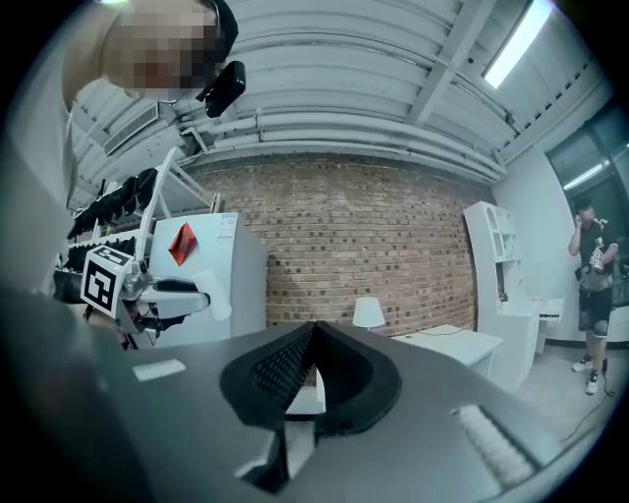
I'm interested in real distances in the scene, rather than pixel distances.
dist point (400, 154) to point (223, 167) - 197.8 cm
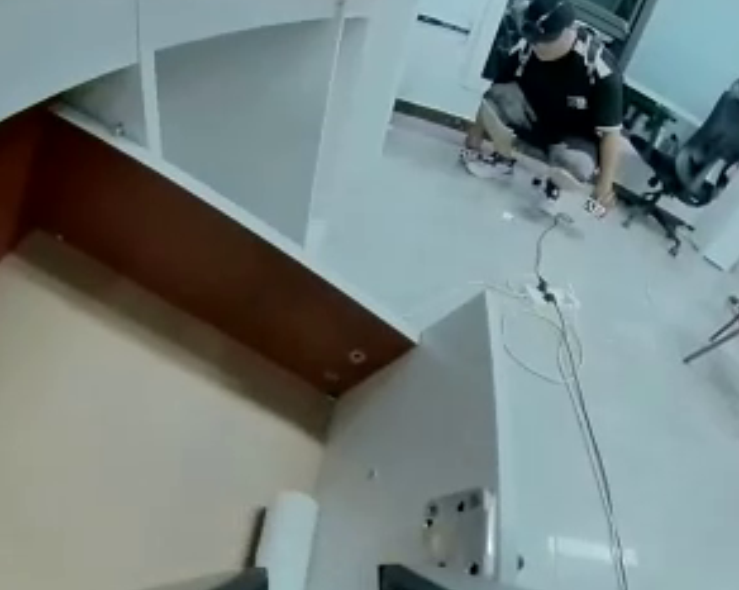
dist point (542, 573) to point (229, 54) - 111.3 cm
